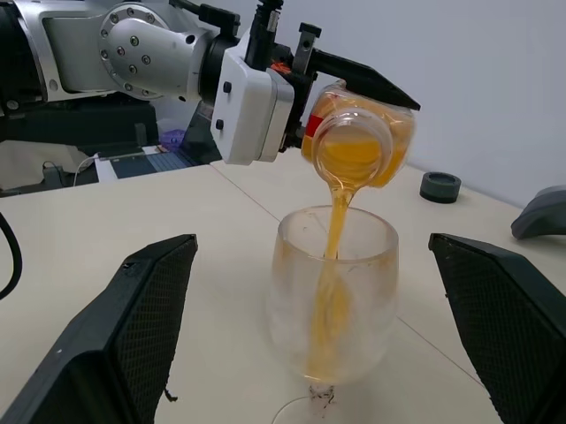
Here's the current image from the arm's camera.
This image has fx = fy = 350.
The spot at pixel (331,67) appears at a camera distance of 202 mm.
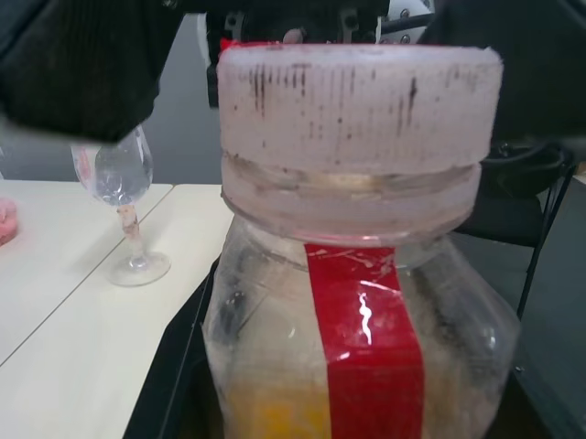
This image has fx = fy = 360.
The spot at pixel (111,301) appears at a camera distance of 371 mm.
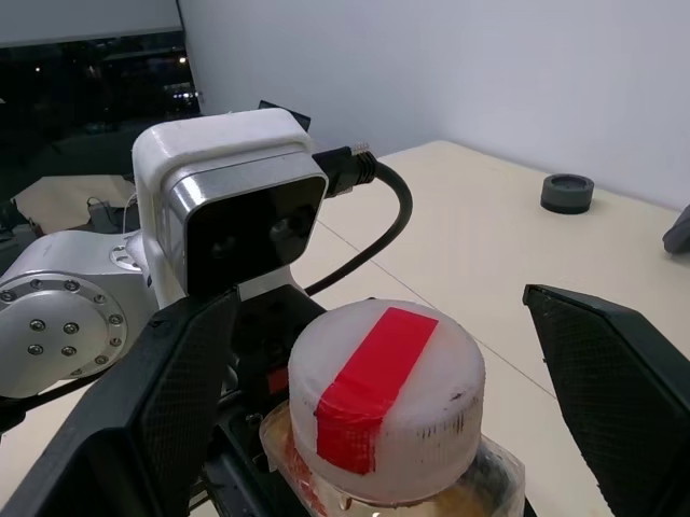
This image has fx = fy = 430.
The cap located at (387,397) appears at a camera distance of 77 mm.
